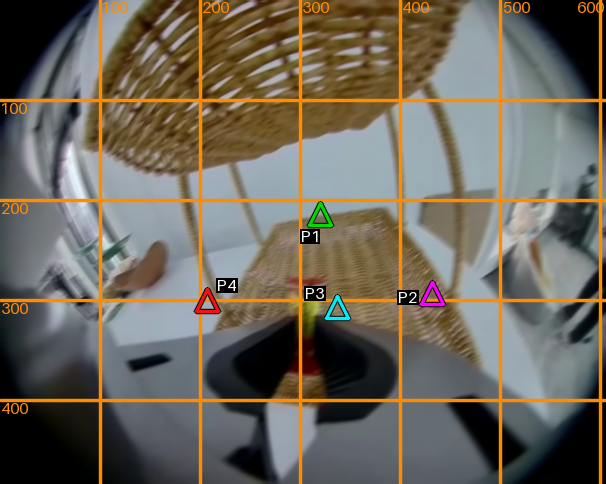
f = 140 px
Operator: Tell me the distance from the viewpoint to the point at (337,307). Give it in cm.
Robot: 15.1
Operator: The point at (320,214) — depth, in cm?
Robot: 47.0
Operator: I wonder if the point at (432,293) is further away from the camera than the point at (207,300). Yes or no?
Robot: no
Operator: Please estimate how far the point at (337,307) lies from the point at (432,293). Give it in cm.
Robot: 10.0
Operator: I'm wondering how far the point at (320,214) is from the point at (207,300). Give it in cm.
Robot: 39.7
